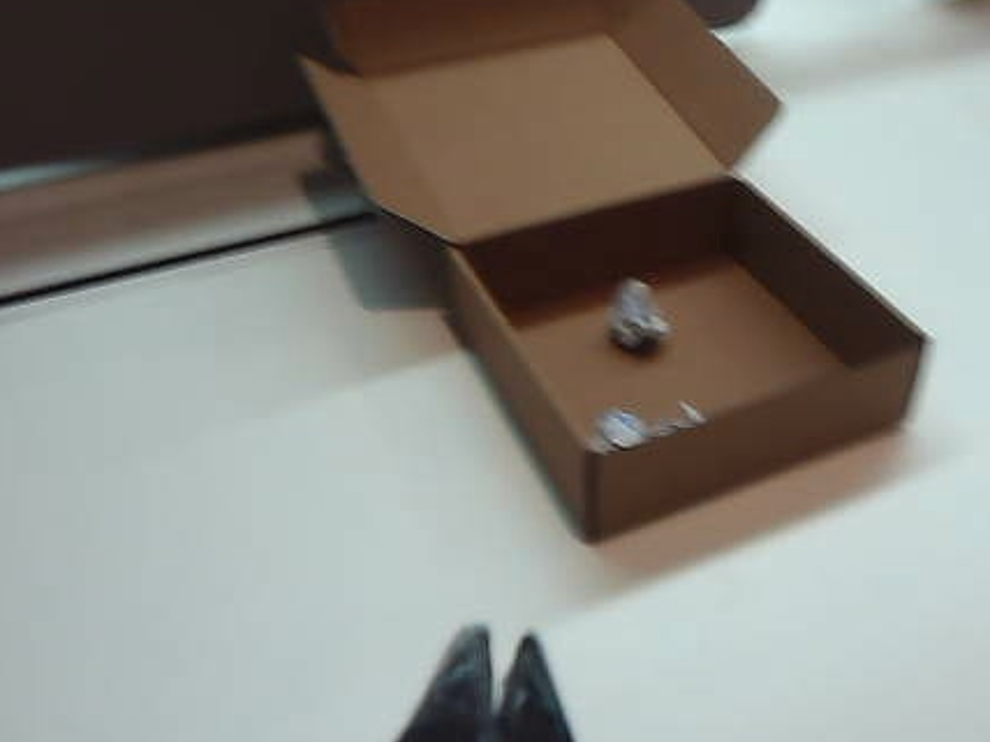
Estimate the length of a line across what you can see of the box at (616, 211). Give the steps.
Actual size ≈ 25.3 cm
Edge pixels: (454, 312), (774, 113)
Size in pixels = sqrt((774 - 454)^2 + (312 - 113)^2) = 377 px
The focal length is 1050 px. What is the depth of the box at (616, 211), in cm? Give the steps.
Depth = focal length * actual size / size in pixels = 1050 * 25.3 / 377 = 70.5 cm
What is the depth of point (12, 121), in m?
0.737
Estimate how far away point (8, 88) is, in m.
0.722
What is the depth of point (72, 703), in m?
0.447
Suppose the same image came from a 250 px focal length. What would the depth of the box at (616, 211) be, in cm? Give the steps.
Depth = focal length * actual size / size in pixels = 250 * 25.3 / 377 = 16.8 cm
